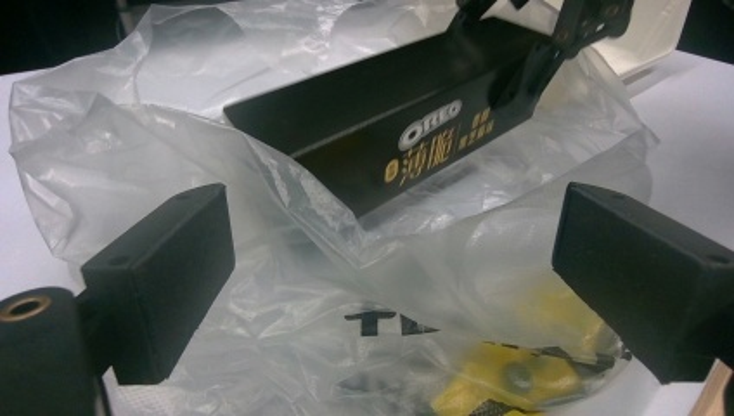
Query: Along the viewing direction, how far away is the surface at <449, 144>, in centimeters?
Result: 20.1 centimeters.
Query: Find the distance between the surface at <461, 77> and the camera. In centimeters, please.
Result: 18.6 centimeters.
Query: which is nearer, the surface at <381, 385> or the surface at <54, 80>
Result: The surface at <381, 385>.
Query: The surface at <412, 130>: less than 9.5 centimeters from camera? True or false?
Result: False.
Query: Report the depth value at the surface at <416, 221>. In centimeters, please.
Result: 22.3 centimeters.
Query: How far into the scene is the surface at <705, 189>, counting from the camera, in centimeters?
Result: 27.9 centimeters.
